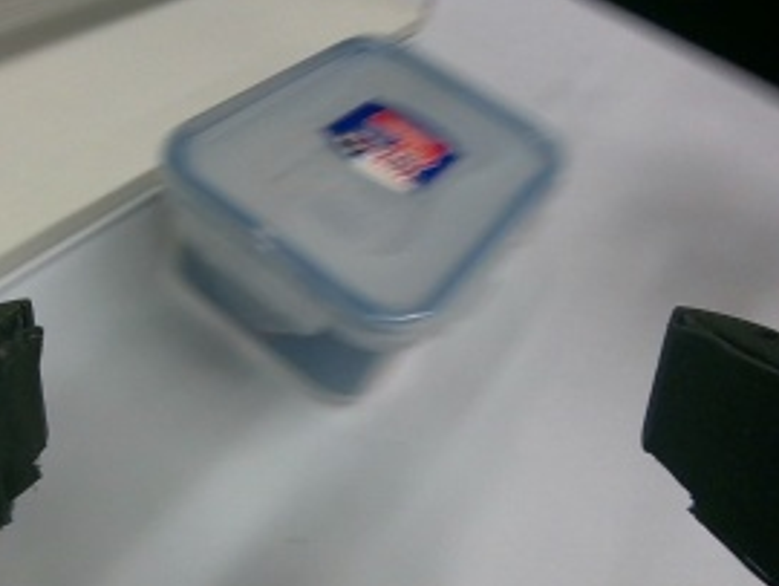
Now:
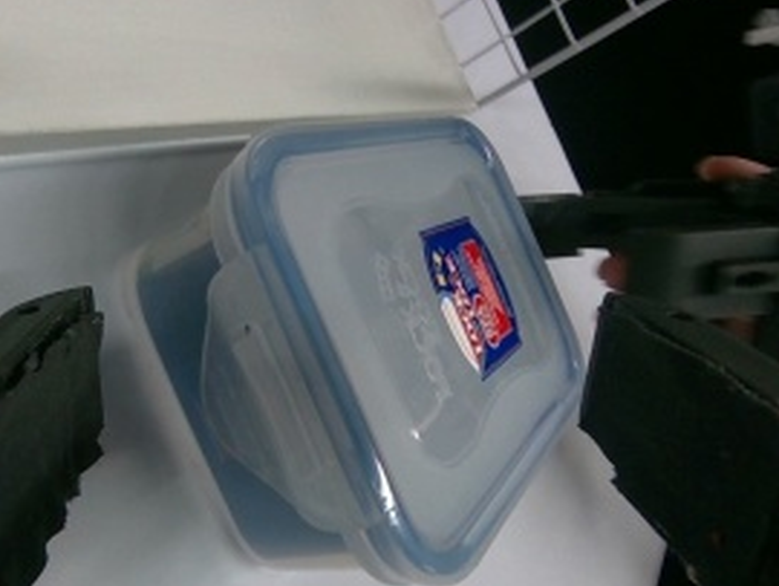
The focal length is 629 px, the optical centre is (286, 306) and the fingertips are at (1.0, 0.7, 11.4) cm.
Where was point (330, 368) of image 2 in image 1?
[264, 239]
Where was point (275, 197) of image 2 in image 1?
[190, 164]
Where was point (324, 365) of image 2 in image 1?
[258, 235]
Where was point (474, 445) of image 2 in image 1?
[429, 236]
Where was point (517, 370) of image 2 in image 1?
[472, 172]
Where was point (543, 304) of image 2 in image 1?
[483, 118]
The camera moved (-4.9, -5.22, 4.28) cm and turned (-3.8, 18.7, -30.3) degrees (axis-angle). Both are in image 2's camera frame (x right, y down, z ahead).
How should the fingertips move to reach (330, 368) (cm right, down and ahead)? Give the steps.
Match in image 1: (264, 239)
Lens distortion: small
Corrected for the turn = (264, 239) rotated by (3.8, -18.7, 30.3) degrees = (109, 135)
Shift in y = 135 − 368 = -233 px
Pixels from centre = 135 − 306 = -171 px
Depth = (focal length × move down − pixels from centre × move ahead) ÷ shift = (629 × (-5.22) − (-171) × 4.28) ÷ (-233) = (-3283.38 − (-731.88)) ÷ (-233) = -2551.5 ÷ (-233) = 11.0 cm
Right of the camera = (x − centre x) × depth ÷ focal length = (330 − 286) × 11.0 ÷ 629 = 0.8 cm
Down from the camera = (y − centre y) × depth ÷ focal length = (368 − 306) × 11.0 ÷ 629 = 1.1 cm
From the fingertips = (right, down, depth) − fingertips = (0.8, 1.1, 11.0) − (1.0, 0.7, 11.4) = (-0.2, 0.4, -0.4) cm
Between the fingers? yes
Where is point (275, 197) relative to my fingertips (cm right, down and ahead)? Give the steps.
Match in image 1: (190, 164)
Lens distortion: small
Corrected for the turn = (190, 164) rotated by (3.8, -18.7, 30.3) degrees = (78, 17)
Shift in x = 78 − 275 = -197 px
Pixels from centre = 78 − 286 = -208 px
Depth = (focal length × move right − pixels from centre × move ahead) ÷ shift = (629 × (-4.9) − (-208) × 4.28) ÷ (-197) = (-3082.1 − (-890.24)) ÷ (-197) = -2191.86 ÷ (-197) = 11.1 cm
Right of the camera = (x − centre x) × depth ÷ focal length = (275 − 286) × 11.1 ÷ 629 = -0.2 cm
Down from the camera = (y − centre y) × depth ÷ focal length = (197 − 306) × 11.1 ÷ 629 = -1.9 cm
From the fingertips = (right, down, depth) − fingertips = (-0.2, -1.9, 11.1) − (1.0, 0.7, 11.4) = (-1.2, -2.6, -0.3) cm
Between the fingers? no
